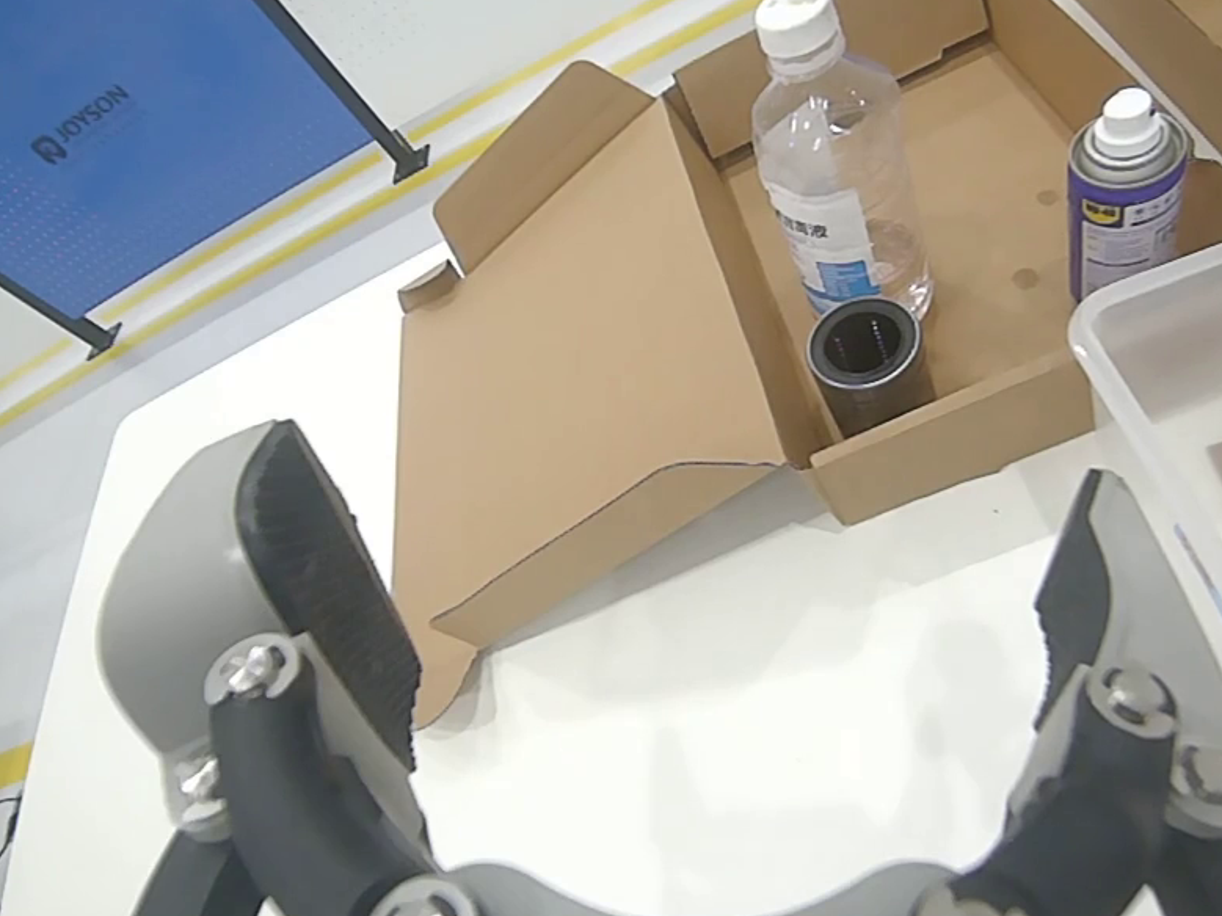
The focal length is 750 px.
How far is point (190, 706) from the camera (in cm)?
9.3
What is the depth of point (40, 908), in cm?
44.9
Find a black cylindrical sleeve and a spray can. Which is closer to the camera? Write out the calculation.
Black cylindrical sleeve: pixel (866, 364), depth ≈ 34.8 cm
Spray can: pixel (1122, 190), depth ≈ 29.2 cm
Depths: 29.2 < 34.8
Closer to the camera: spray can
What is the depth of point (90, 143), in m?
2.316
